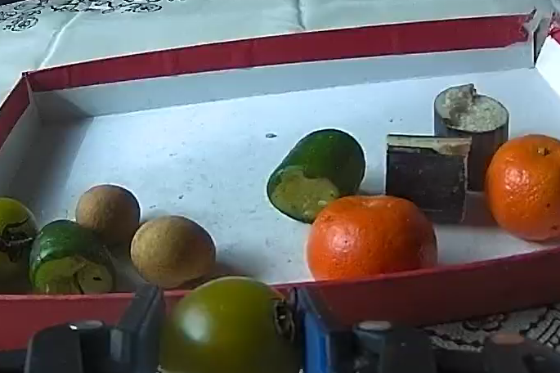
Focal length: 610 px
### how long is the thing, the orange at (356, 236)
Maybe 41 millimeters.

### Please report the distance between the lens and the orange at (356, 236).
Around 184 millimeters.

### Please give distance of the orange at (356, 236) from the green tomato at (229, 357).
Roughly 75 millimeters in a straight line.

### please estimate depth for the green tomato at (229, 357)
It's 122 millimeters away.

